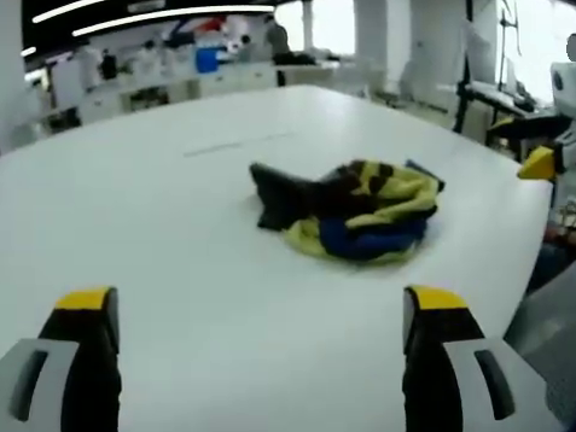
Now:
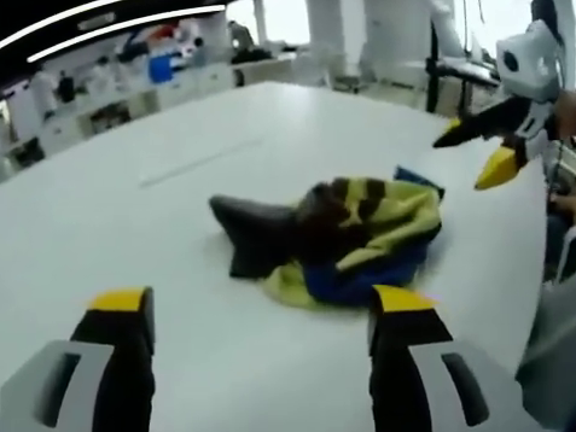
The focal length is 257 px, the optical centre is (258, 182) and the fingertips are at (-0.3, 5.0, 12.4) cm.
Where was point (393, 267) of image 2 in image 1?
[394, 234]
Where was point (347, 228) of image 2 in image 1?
[357, 195]
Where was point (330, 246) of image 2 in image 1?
[342, 207]
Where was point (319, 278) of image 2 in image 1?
[332, 233]
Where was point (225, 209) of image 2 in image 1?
[262, 172]
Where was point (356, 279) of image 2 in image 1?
[363, 239]
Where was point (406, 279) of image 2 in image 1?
[404, 247]
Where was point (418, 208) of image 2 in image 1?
[417, 190]
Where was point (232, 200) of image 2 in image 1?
[268, 167]
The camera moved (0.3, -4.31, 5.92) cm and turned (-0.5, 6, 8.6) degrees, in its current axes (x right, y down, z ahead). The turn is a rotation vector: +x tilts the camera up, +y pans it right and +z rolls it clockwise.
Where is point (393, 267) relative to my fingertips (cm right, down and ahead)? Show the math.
Match in image 1: (394, 234)
Lens distortion: too large to triangulate
Estimated depth ~ 19.9 cm
Right of the camera ~ 12.1 cm
Down from the camera ~ 7.6 cm
From the fingertips = (right, down, depth) - fingertips = (12.1, 7.6, 19.9) - (-0.3, 5.0, 12.4) = (12.4, 2.6, 7.5) cm
Between the fingers? no
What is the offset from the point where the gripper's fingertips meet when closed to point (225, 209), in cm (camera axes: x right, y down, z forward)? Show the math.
Match in image 1: (262, 172)
Lens distortion: small
With the camera's turn undone = (262, 172) rotated by (0.5, -6, -8.6) degrees = (233, 171)
Parallax in y = 171 - 209 = -38 px
Pixels from centre = 171 - 182 = -11 px
Depth = (focal length * move down - pixels from centre * move ahead) / parallax = (257 * (-4.31) - (-11) * 5.92) / (-38) = (-1107.67 - (-65.12)) / (-38) = -1042.55 / (-38) = 27.4 cm
Right of the camera = (x - centre x) * depth / focal length = (225 - 258) * 27.4 / 257 = -3.5 cm
Down from the camera = (y - centre y) * depth / focal length = (209 - 182) * 27.4 / 257 = 2.9 cm
From the fingertips = (right, down, depth) - fingertips = (-3.5, 2.9, 27.4) - (-0.3, 5.0, 12.4) = (-3.2, -2.1, 15.0) cm
Between the fingers? no
